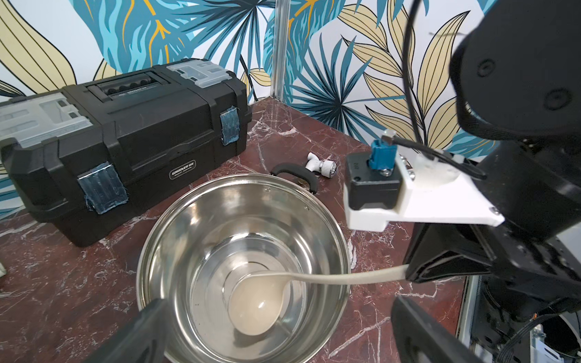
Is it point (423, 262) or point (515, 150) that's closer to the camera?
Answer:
Point (515, 150).
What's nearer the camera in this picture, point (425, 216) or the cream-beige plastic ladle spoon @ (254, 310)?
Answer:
Point (425, 216).
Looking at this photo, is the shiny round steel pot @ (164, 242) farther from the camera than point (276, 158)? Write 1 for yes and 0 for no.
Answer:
0
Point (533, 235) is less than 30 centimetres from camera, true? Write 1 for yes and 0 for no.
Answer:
1
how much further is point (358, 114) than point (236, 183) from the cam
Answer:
~38.0 centimetres.
